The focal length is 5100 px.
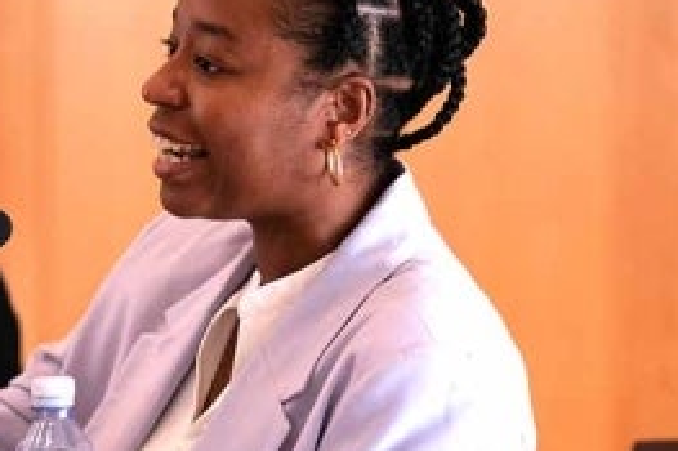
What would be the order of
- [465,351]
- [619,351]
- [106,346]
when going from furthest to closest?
1. [619,351]
2. [106,346]
3. [465,351]

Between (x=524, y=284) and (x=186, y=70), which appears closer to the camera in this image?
(x=186, y=70)

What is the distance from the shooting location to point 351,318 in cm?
520

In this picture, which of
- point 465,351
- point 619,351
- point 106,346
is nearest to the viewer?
point 465,351

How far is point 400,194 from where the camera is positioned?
5397mm

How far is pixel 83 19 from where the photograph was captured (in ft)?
32.4

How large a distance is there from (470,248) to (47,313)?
93 cm

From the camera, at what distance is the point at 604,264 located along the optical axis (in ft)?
30.6

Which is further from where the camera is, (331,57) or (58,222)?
(58,222)

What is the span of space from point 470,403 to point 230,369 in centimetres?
60

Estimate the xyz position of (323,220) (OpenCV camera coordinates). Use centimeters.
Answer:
(-2, -1, 541)

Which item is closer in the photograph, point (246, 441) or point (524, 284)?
point (246, 441)

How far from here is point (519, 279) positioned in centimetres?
943

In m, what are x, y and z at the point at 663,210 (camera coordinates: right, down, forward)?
(0.59, -0.03, 9.26)

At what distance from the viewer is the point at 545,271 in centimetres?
941

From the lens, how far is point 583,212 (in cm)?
936

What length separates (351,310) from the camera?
5217 mm

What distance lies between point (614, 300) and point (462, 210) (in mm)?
356

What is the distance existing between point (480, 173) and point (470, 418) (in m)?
4.49

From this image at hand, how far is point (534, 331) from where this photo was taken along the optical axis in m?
9.41

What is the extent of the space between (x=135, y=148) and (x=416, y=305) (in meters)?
4.81

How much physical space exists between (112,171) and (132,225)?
114mm

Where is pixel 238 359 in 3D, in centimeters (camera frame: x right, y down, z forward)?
(-11, 14, 544)
